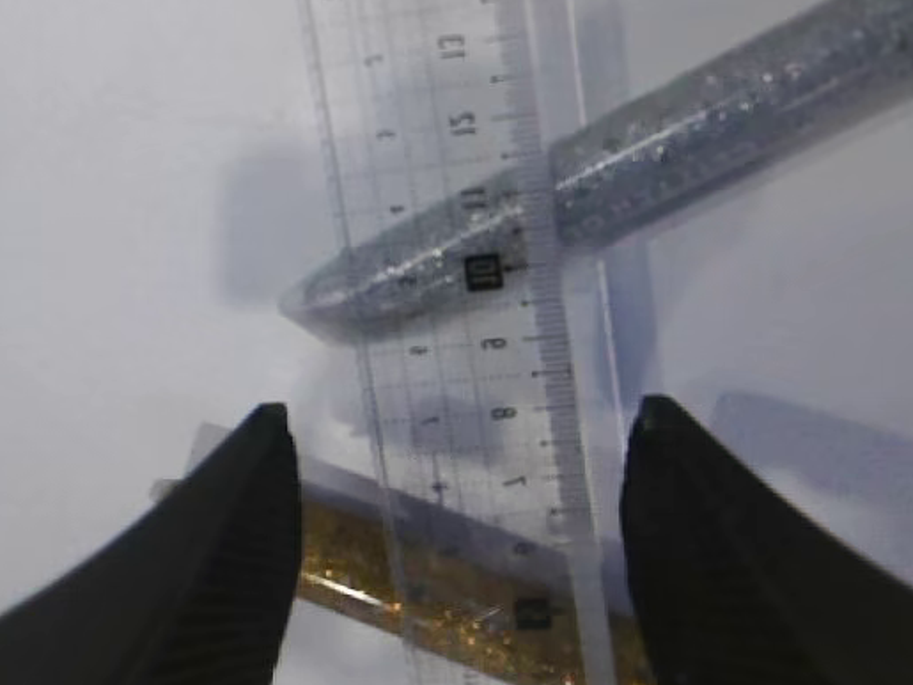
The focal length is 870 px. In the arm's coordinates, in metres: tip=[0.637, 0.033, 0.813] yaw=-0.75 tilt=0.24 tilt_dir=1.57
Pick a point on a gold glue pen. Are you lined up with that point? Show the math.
Gold glue pen: pixel (399, 581)
Going straight down, the gripper lands at: (468, 389)
Offset right in the image ≈ -0.009 m
Offset up in the image ≈ -0.026 m
Image right, in the arm's axes = (cos(yaw), sin(yaw)) = (cos(-0.75), sin(-0.75)) = (0.732, -0.682)
Image up, in the arm's axes = (-sin(yaw), cos(yaw)) = (0.682, 0.732)
Move = offset right × image right + offset up × image up = -0.009 × (0.732, -0.682) + (-0.026) × (0.682, 0.732) = (-0.024, -0.013) m
Target = tip + move = (0.637, 0.033) + (-0.024, -0.013) = (0.613, 0.020) m
Length of the move = √((-0.024)² + (-0.013)²) = 0.027 m
Lined up (within 0.02 m)? 0.027 ≥ 0.02, so no
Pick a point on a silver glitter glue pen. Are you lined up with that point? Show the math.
Silver glitter glue pen: pixel (727, 107)
Going straight down, the gripper lands at: (468, 389)
Offset right in the image ≈ 0.034 m
Offset up in the image ≈ 0.044 m
Image right, in the arm's axes = (cos(yaw), sin(yaw)) = (cos(-0.75), sin(-0.75)) = (0.732, -0.682)
Image up, in the arm's axes = (-sin(yaw), cos(yaw)) = (0.682, 0.732)
Move = offset right × image right + offset up × image up = 0.034 × (0.732, -0.682) + 0.044 × (0.682, 0.732) = (0.055, 0.009) m
Target = tip + move = (0.637, 0.033) + (0.055, 0.009) = (0.692, 0.042) m
Length of the move = √(0.055² + 0.009²) = 0.056 m
Lined up (within 0.02 m)? 0.056 ≥ 0.02, so no
